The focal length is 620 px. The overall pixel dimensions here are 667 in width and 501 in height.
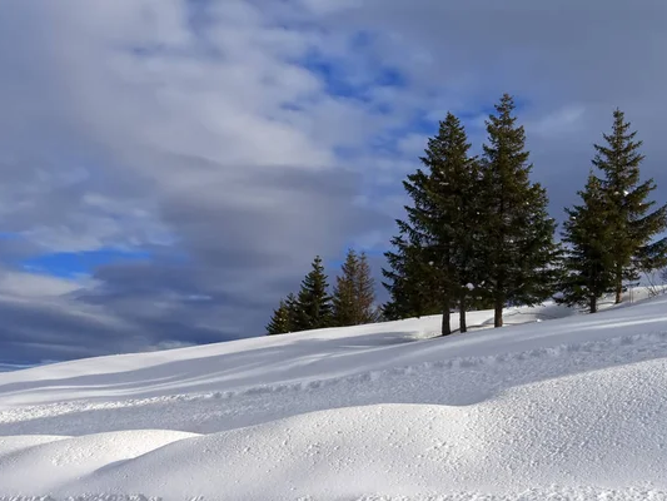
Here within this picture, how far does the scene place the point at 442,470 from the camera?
603 cm

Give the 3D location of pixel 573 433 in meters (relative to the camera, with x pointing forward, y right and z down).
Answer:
(6.62, 2.53, 1.93)

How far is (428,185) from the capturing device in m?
24.8

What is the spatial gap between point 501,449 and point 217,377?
38.9 ft

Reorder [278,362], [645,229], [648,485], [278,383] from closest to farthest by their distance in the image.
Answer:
[648,485] → [278,383] → [278,362] → [645,229]

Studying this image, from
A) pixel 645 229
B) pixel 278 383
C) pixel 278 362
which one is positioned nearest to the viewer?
pixel 278 383

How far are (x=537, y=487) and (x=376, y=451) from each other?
168 cm

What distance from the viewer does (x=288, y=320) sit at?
48453 millimetres

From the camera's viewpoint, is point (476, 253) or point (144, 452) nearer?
point (144, 452)

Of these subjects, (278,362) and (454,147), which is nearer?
(278,362)

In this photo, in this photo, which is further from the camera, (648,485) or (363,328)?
(363,328)

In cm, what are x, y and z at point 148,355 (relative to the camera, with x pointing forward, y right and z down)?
(2382, -709, 400)

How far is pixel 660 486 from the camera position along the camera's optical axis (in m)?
5.22

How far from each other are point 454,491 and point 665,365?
15.3ft

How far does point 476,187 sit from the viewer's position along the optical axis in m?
24.8

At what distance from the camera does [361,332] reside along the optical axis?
26.1 metres

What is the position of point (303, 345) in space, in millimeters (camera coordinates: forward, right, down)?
(22939, -1105, 3472)

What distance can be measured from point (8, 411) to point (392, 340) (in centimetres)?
1394

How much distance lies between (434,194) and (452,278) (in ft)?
10.7

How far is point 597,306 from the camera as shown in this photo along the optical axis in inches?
1266

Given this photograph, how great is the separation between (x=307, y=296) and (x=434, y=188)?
2190 centimetres

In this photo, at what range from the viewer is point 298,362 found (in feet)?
56.5

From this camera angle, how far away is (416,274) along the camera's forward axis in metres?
23.9
